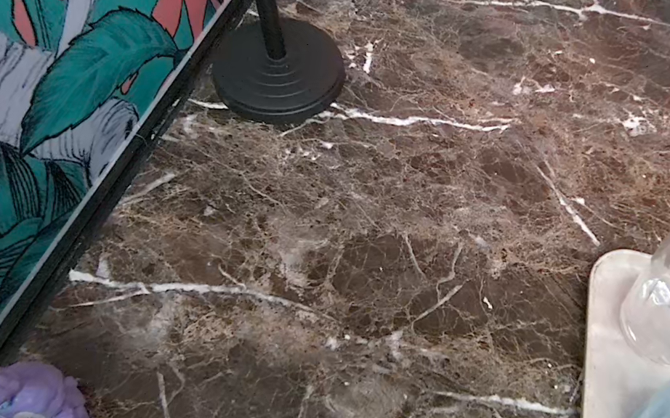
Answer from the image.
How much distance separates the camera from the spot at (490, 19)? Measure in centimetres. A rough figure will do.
Maybe 51 centimetres.
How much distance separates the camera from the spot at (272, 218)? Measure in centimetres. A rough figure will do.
I'd say 40 centimetres.
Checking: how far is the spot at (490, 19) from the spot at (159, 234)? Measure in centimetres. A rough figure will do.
Looks like 37 centimetres.
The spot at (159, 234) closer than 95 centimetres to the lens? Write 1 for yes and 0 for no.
1
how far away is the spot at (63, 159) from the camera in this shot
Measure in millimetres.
About 449 millimetres from the camera.
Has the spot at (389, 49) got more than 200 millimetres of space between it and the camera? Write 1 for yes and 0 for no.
1
